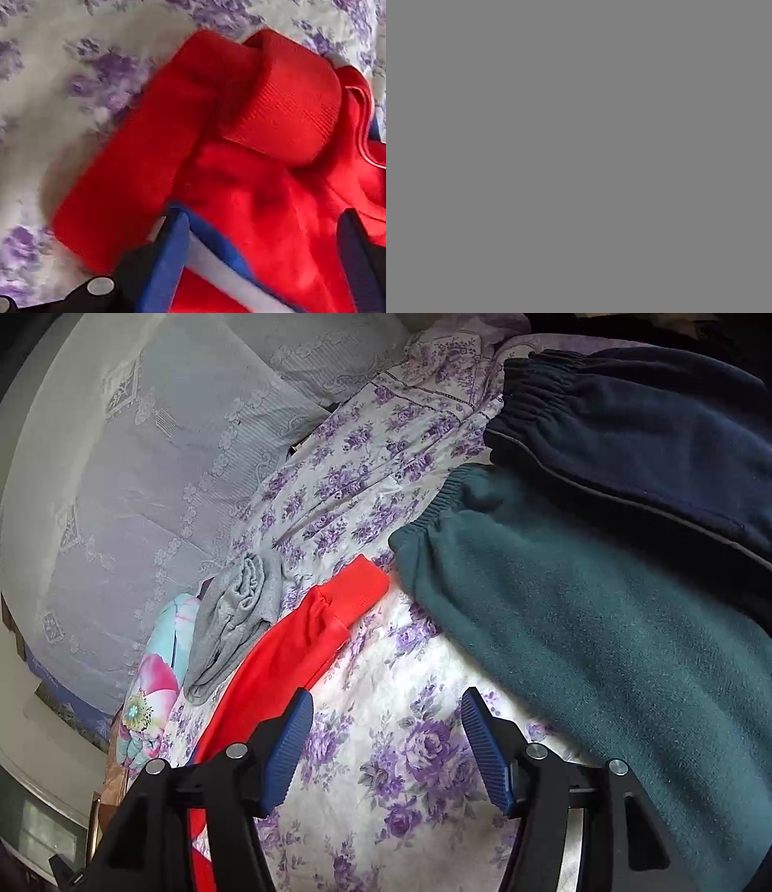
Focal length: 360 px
In terms of distance to the camera, between the red pants at 265,167 and pixel 18,312 the larger belongs to the red pants at 265,167.
Measured from the camera, the farther of pixel 171,38 and pixel 9,129 is pixel 171,38.
Depth-wise, pixel 21,16 exceeds pixel 13,279 by 0.038 meters.
Pixel 137,112 has a depth from the camera of 0.164 meters.
Pixel 322,93 sits 0.156 meters from the camera.
As the crow flies, pixel 18,312 to the red pants at 265,167 is 0.122 meters.
